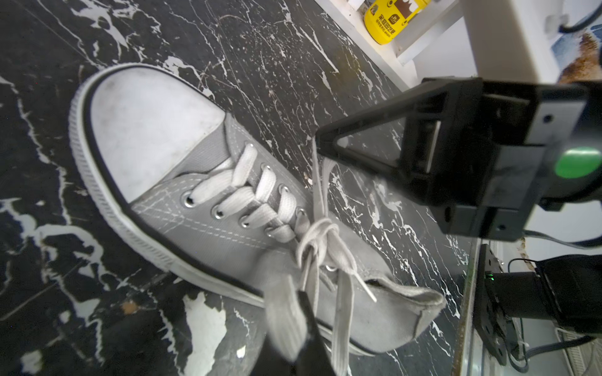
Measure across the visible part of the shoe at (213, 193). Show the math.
Physical size ≈ 24.6 cm
Edge pixels: (70, 108), (430, 321)
Size in pixels = √((430 − 70)² + (321 − 108)²) = 418 px
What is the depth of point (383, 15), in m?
0.38
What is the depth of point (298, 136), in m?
0.22
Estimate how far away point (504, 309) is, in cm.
34.5
